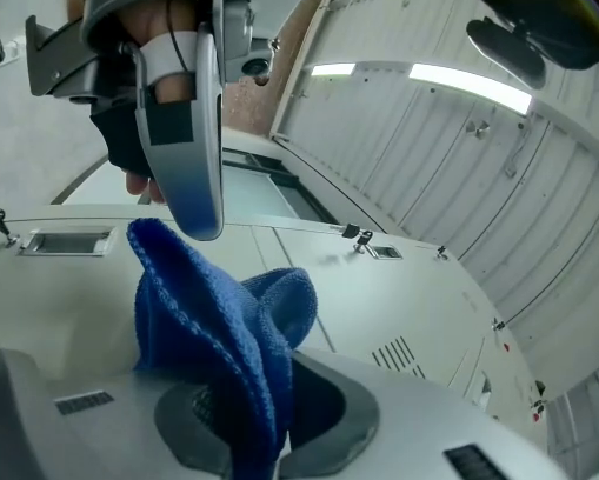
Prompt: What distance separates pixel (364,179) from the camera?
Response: 236.2 centimetres.

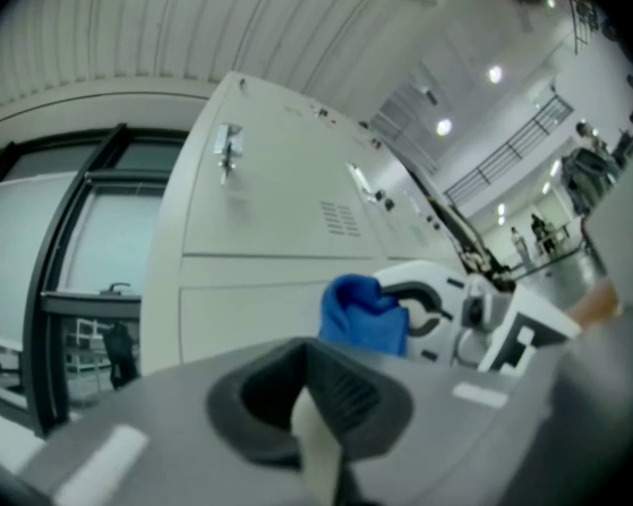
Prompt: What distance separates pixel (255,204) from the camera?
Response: 19.4 centimetres.

